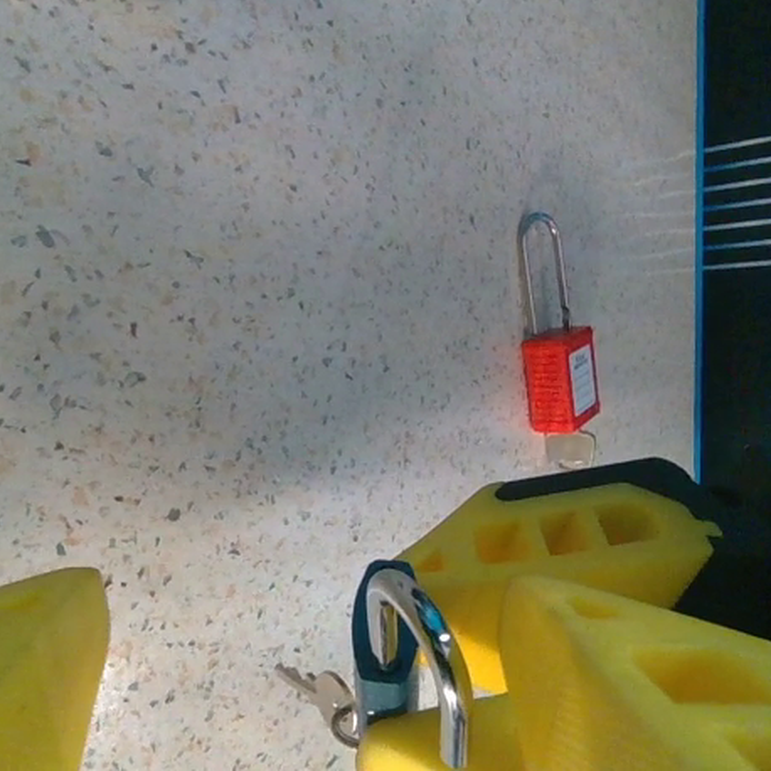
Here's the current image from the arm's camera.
How much further along its pointing direction must the tool tip go to reach the level of the red padlock at pixel 558,376 in cm? A rough figure will do.
Answer:
20 centimeters
How far are the fingers' ends from the shackle at pixel 430,643 in cm? A rough figure will do.
Answer:
2 centimeters
How far must I translate sideways so my jaws align with the red padlock at pixel 558,376 in cm? A rough figure will do.
Answer:
right 12 centimeters
